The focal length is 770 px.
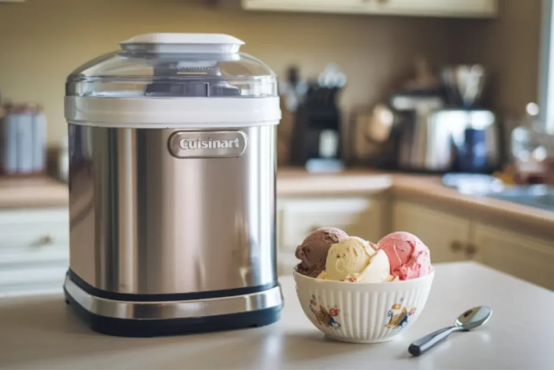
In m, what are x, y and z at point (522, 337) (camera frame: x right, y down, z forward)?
(0.33, 0.20, 1.04)

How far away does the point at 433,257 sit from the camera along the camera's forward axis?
8.07 feet

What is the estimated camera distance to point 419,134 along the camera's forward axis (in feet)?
9.33

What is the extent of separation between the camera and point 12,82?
9.12 ft

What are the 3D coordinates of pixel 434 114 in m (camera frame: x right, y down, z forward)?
(0.57, -0.26, 2.79)

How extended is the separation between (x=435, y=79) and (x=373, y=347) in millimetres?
2349

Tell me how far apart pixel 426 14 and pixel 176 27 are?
0.95 metres

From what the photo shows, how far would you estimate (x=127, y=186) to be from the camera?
1033mm

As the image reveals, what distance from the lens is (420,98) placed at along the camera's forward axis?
307cm

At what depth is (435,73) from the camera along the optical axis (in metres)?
3.32

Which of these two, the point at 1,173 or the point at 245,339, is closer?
the point at 245,339

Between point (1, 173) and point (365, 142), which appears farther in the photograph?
point (365, 142)

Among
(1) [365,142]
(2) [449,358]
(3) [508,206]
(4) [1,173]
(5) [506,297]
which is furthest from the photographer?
(1) [365,142]

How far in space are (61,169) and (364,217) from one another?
3.47 ft

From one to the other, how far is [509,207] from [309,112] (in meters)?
1.01

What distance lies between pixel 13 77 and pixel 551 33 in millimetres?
1961

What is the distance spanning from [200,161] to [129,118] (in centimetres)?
11

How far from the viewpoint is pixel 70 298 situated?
1173mm

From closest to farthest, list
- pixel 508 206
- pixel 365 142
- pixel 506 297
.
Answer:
1. pixel 506 297
2. pixel 508 206
3. pixel 365 142

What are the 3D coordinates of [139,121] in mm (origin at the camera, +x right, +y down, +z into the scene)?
(-183, -85, 1027)

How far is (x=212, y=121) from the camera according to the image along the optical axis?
41.4 inches

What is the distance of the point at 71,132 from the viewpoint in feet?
3.75
